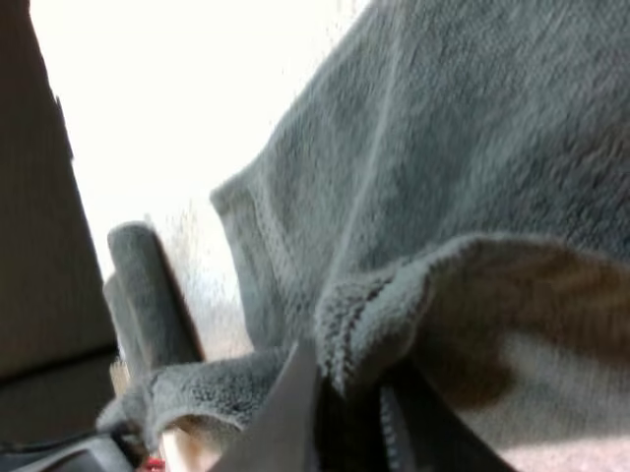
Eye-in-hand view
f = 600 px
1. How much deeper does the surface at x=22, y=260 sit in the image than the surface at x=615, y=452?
67.1 centimeters
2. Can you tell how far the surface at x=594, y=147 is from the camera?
16.2 centimeters
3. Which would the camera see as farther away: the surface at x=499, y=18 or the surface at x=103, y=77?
the surface at x=103, y=77
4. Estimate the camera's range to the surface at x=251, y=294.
34.7 centimeters
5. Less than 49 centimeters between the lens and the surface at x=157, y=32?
yes
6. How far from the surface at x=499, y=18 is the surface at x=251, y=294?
21.6 centimeters
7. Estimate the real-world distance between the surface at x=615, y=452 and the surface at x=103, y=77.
45.1 centimeters
